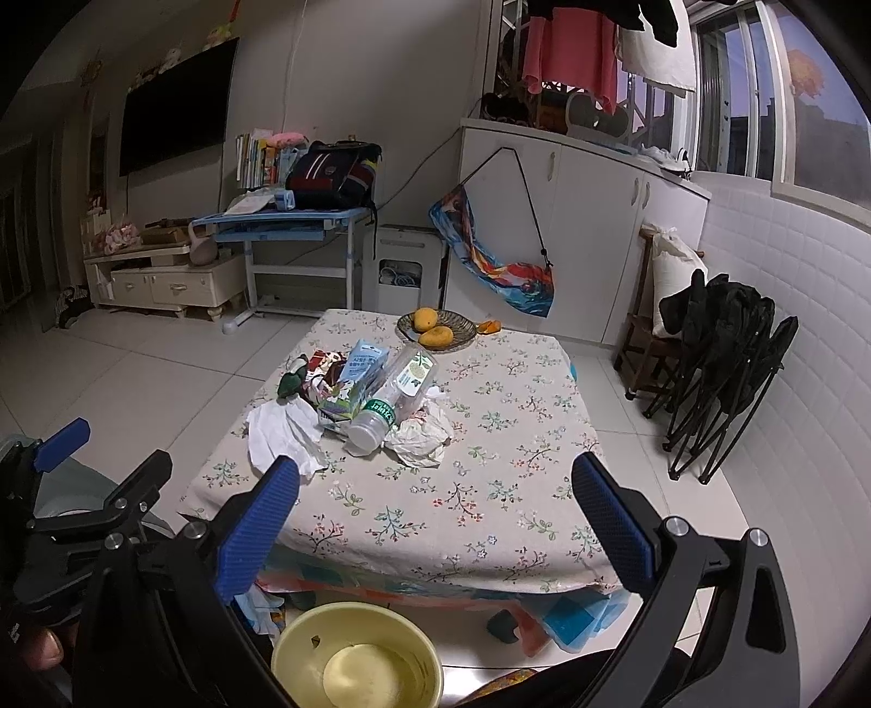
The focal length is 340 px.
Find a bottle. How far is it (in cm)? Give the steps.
Position in the image: (412, 370)
Edge pixels: (359, 455), (426, 351)
Size in the image = sqrt((426 - 359)^2 + (455 - 351)^2) = 124 px
Real size ≈ 15.5 cm
Depth = focal length * real size / size in the image = 340 * 15.5 / 124 = 42.5 cm
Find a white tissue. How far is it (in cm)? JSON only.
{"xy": [279, 428], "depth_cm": 36.9}
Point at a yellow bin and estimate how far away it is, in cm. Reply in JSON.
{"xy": [346, 635], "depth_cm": 39.1}
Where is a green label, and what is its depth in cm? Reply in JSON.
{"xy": [376, 407], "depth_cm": 36.0}
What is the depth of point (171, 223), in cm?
134.4
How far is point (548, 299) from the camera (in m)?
1.340
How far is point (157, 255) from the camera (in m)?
1.308
